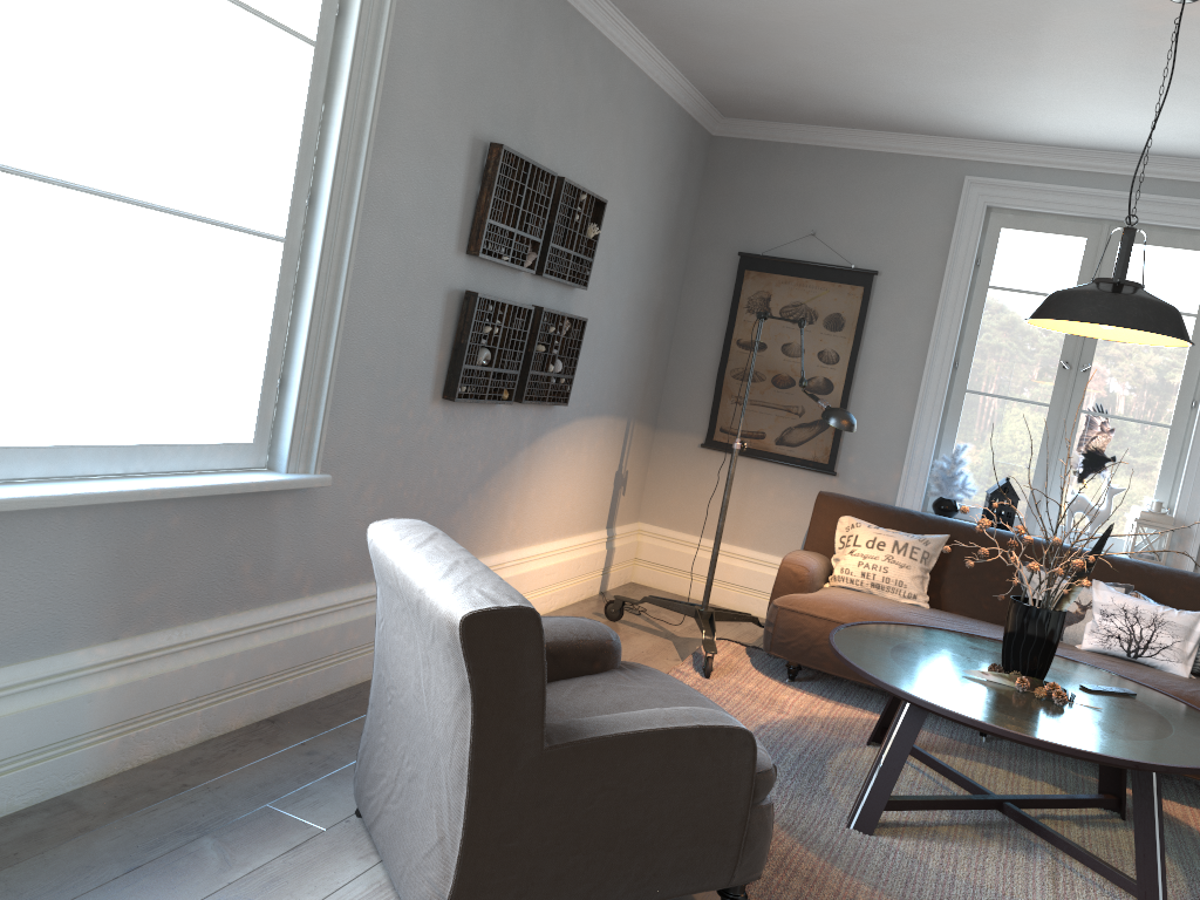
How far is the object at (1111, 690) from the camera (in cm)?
355.2
